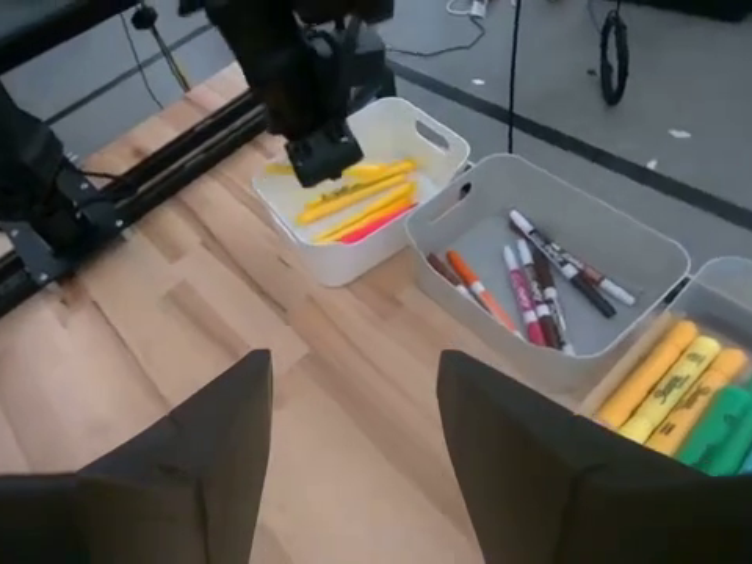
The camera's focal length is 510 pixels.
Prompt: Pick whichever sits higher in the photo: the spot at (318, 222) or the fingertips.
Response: The spot at (318, 222) is higher in the photo.

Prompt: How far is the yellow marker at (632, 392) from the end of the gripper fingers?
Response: I estimate 376 mm.

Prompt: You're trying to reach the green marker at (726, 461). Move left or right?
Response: Right, no doubt.

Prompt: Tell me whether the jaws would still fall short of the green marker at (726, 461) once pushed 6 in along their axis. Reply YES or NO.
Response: YES

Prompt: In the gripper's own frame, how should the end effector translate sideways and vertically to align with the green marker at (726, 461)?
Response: You'd move 278 mm right and 183 mm down.

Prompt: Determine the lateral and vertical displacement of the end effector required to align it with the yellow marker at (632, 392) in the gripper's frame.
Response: It's 238 mm right and 161 mm down.

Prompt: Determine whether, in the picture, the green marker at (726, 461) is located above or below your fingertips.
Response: The green marker at (726, 461) appears below the fingertips in the picture.

